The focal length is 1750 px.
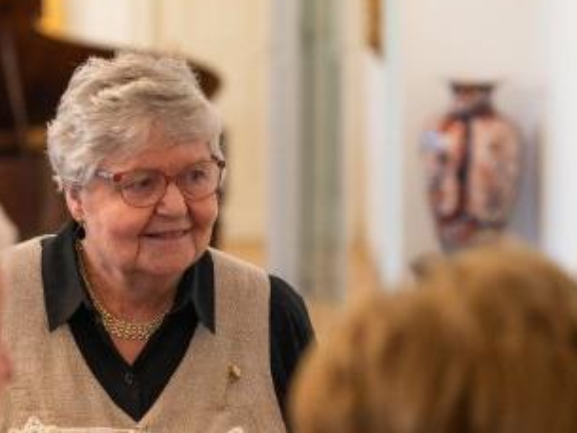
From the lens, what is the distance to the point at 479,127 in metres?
8.53

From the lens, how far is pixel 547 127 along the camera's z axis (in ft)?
28.0

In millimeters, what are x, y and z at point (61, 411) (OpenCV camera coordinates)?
(-329, 283, 2528)

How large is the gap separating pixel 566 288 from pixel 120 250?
1.28 metres

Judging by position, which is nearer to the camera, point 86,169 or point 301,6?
point 86,169

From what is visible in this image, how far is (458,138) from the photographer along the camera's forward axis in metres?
8.53

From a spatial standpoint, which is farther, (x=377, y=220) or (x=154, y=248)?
(x=377, y=220)

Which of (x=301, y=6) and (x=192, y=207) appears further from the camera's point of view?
(x=301, y=6)

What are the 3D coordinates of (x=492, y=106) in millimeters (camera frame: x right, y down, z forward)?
(997, -536, 8764)

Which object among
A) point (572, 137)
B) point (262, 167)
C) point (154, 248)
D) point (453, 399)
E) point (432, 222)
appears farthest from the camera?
point (262, 167)

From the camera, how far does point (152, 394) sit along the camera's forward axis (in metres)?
2.58

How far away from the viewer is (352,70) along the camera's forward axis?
1392 centimetres

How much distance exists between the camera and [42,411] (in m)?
2.53

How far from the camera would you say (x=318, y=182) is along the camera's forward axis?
32.9 ft

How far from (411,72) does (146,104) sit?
6.41m

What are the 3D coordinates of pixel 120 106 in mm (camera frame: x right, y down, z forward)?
(-251, -164, 2617)

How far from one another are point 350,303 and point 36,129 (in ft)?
26.0

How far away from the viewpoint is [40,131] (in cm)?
928

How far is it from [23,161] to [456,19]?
2.27m

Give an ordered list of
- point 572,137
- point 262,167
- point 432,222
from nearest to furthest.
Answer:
1. point 572,137
2. point 432,222
3. point 262,167

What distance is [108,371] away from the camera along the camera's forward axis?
2583mm

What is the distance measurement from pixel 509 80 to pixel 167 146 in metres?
6.43

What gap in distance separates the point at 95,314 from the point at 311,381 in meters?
1.25
